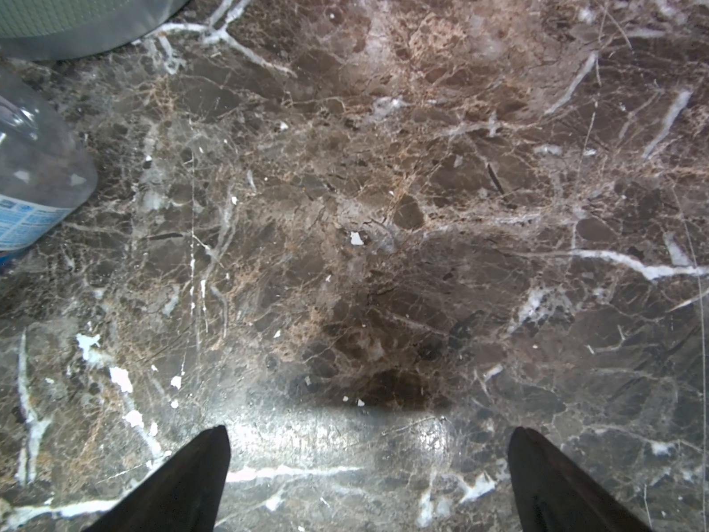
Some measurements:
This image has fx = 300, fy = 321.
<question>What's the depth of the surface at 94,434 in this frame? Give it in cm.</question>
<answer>15.6 cm.</answer>
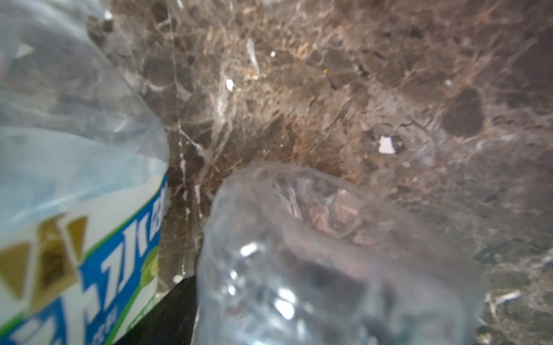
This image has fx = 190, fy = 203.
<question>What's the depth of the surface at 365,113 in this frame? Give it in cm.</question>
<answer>7.7 cm.</answer>
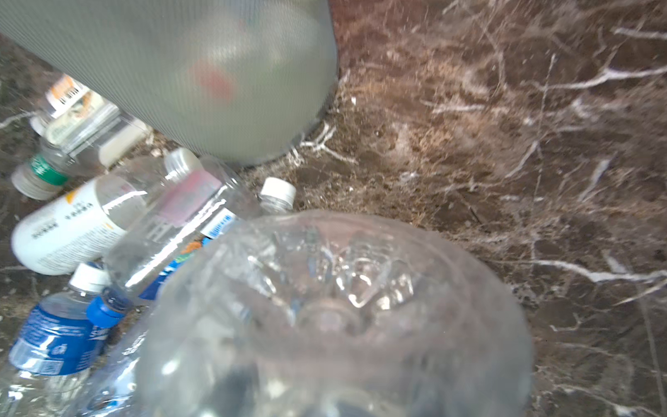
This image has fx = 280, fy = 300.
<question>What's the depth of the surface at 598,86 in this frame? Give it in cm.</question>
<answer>25.8 cm.</answer>
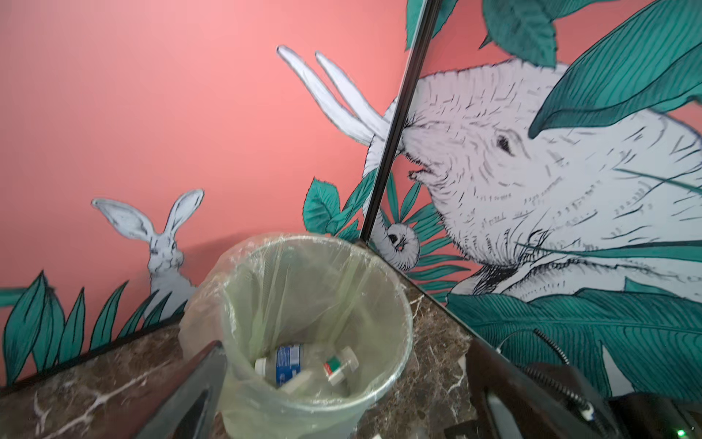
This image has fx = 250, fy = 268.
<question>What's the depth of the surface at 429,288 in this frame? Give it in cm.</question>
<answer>86.4 cm.</answer>
